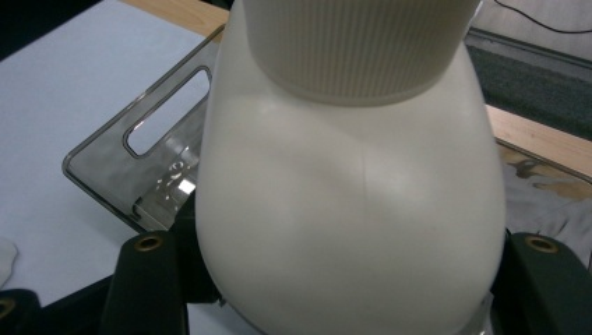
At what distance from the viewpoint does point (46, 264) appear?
0.719 feet

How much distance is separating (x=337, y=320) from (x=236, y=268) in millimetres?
23

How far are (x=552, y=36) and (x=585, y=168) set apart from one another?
1.468 metres

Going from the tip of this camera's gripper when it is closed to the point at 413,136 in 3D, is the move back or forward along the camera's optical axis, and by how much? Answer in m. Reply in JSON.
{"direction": "back", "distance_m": 0.047}

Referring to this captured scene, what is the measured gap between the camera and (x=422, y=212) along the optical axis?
61 mm

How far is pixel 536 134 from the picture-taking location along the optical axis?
0.299m

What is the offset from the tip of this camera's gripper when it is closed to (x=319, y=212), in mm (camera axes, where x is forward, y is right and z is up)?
(-52, -4, -3)

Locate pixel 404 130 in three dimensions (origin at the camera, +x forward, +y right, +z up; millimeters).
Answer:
(65, 23, 8)

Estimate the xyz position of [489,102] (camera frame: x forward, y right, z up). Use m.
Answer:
(1.143, 0.735, 0.245)

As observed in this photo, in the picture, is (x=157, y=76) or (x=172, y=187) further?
(x=157, y=76)

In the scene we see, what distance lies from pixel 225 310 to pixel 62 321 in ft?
0.491

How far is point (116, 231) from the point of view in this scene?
0.231 m

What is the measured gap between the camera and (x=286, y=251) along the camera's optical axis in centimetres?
6.0

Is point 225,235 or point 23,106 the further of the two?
point 23,106

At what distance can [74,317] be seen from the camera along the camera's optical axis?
6.7cm

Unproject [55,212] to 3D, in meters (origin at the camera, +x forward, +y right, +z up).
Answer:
(0.240, -0.191, -0.036)

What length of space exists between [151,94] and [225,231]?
0.176 metres

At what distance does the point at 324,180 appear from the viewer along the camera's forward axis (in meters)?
0.062

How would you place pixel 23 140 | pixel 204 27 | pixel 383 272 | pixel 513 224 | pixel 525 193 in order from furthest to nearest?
pixel 204 27 → pixel 23 140 → pixel 513 224 → pixel 525 193 → pixel 383 272

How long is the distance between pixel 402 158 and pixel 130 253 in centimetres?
6.4

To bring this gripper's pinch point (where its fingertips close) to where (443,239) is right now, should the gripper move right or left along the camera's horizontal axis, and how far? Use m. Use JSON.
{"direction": "right", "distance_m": 0.021}

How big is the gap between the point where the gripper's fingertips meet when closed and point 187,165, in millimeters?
175

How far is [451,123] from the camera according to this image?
2.66 inches

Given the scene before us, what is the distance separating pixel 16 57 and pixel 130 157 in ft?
0.840

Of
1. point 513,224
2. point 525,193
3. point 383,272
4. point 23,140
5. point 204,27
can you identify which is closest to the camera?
point 383,272

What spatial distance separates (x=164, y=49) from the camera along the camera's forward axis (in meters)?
0.343

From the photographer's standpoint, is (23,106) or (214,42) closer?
(214,42)
